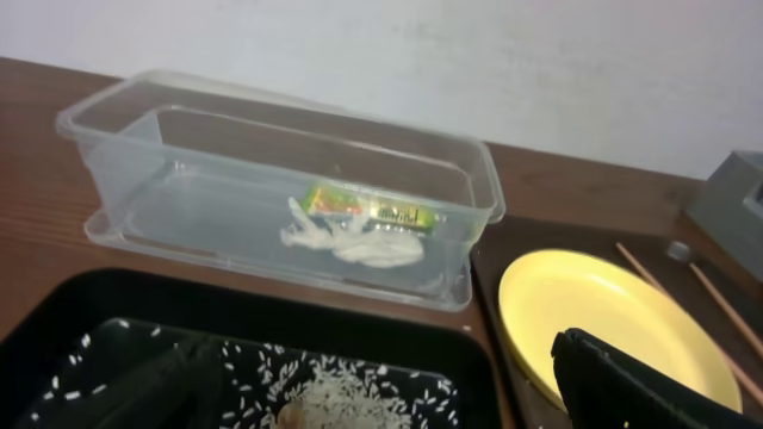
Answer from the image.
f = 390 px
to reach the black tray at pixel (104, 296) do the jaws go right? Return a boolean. false
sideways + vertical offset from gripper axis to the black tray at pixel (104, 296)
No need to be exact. 18 cm to the left, 8 cm down
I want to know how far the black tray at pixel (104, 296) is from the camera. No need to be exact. roughly 24 cm
